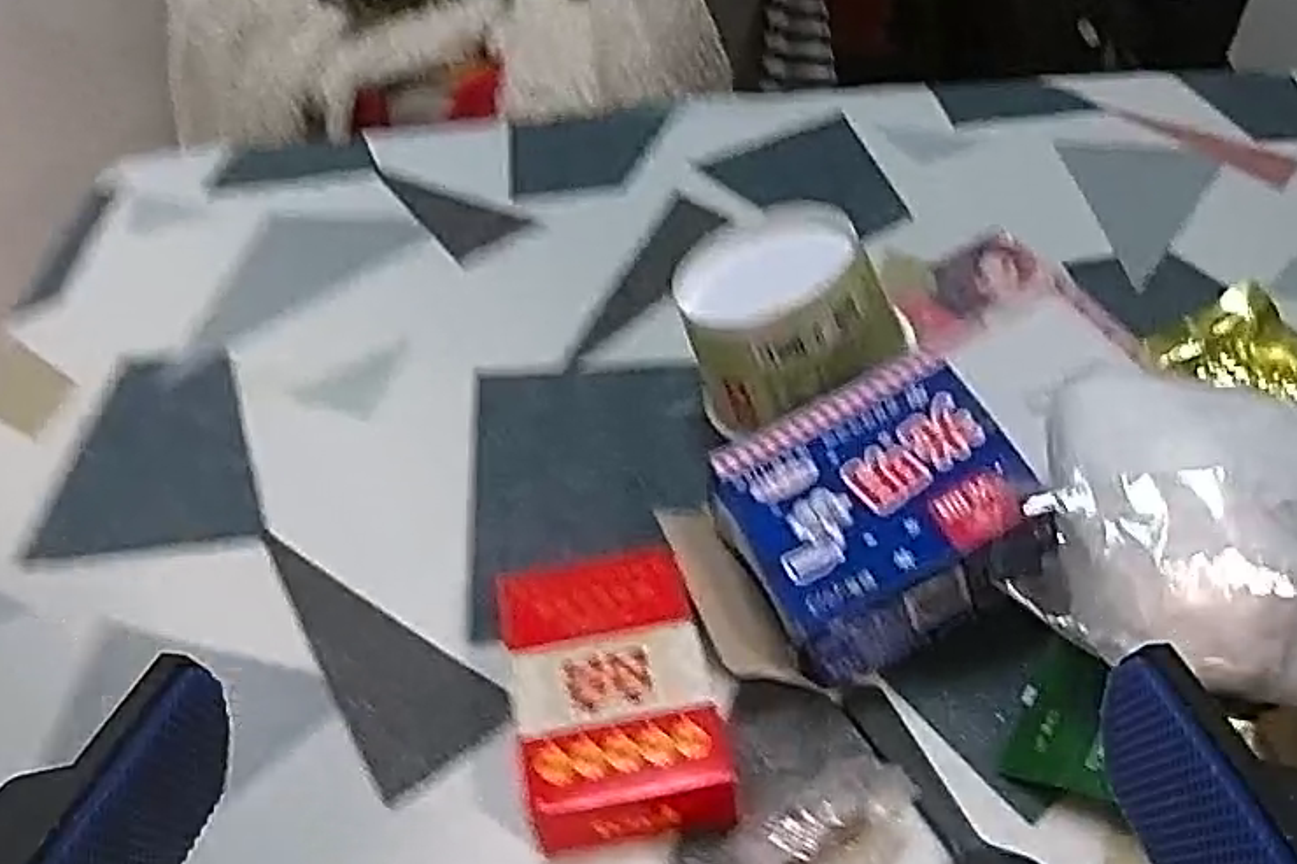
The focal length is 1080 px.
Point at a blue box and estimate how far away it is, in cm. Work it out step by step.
Pixel: (880, 512)
Endpoints: (760, 581), (1003, 431)
Apparent span = √((1003 - 760)² + (581 - 431)²) = 286 px
True span ≈ 8.6 cm
Distance from the camera = focal length · true span / apparent span = 1080 · 8.6 / 286 = 32.5 cm
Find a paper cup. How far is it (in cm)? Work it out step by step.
Pixel: (780, 318)
Endpoints: (693, 355), (873, 265)
Apparent span = √((873 - 693)² + (355 - 265)²) = 201 px
True span ≈ 7.2 cm
Distance from the camera = focal length · true span / apparent span = 1080 · 7.2 / 201 = 38.7 cm
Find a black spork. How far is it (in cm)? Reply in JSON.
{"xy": [970, 854], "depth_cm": 26.0}
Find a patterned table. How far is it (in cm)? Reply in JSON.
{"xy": [244, 512], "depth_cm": 39.4}
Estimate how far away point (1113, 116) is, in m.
0.62
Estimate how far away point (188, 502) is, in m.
0.40
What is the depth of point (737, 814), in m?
0.27
